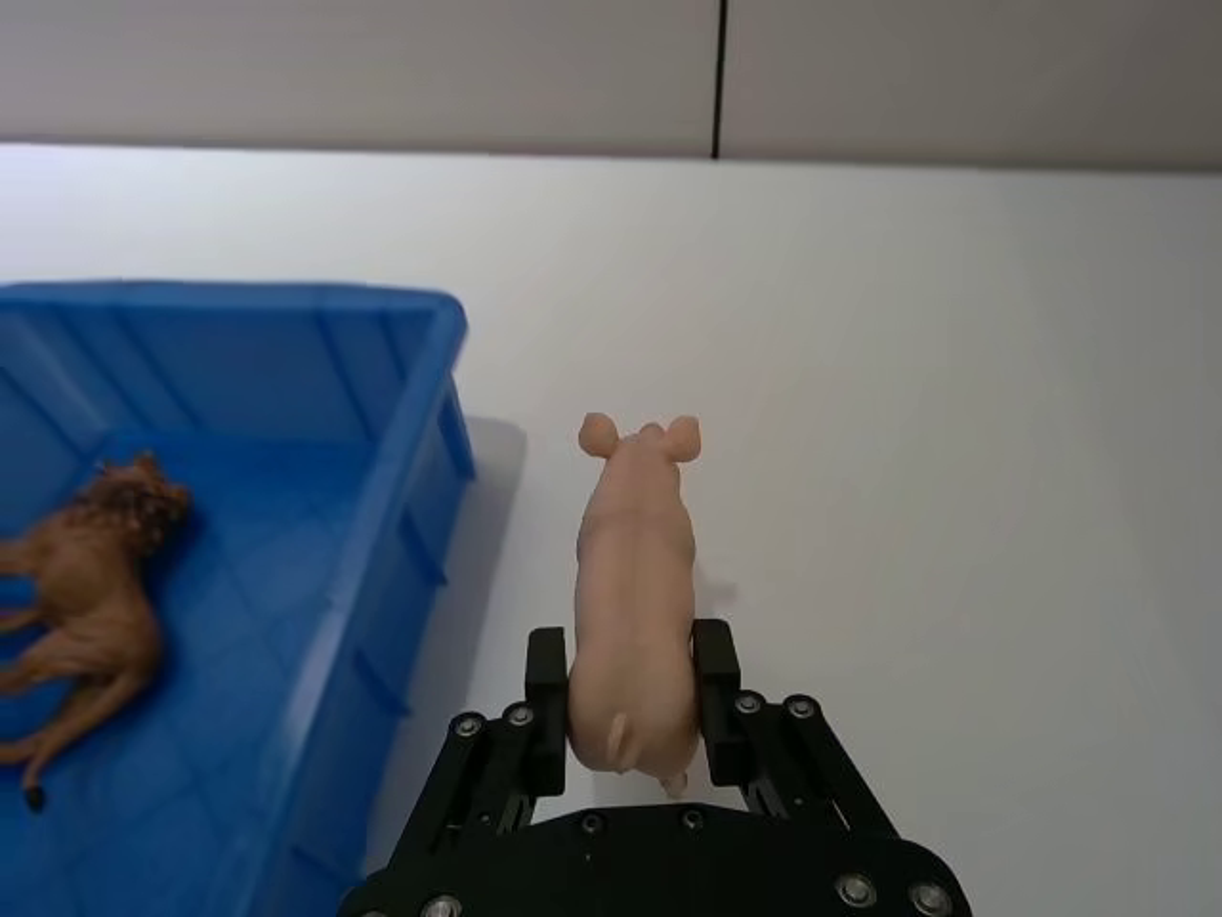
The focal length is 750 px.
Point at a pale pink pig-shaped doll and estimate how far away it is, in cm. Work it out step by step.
Pixel: (636, 574)
Edge pixels: (633, 770), (637, 430)
Size in pixels = √((637 − 633)² + (770 − 430)²) = 340 px
True size ≈ 8.2 cm
Distance from the camera = focal length × true size / size in pixels = 750 × 8.2 / 340 = 18.1 cm
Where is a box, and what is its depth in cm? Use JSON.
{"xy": [411, 440], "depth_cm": 21.7}
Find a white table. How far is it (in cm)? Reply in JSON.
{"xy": [955, 383], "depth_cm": 32.1}
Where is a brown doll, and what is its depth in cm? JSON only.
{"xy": [86, 602], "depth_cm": 23.4}
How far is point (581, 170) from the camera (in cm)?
44.1
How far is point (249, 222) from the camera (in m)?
0.424
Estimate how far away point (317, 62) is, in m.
0.443
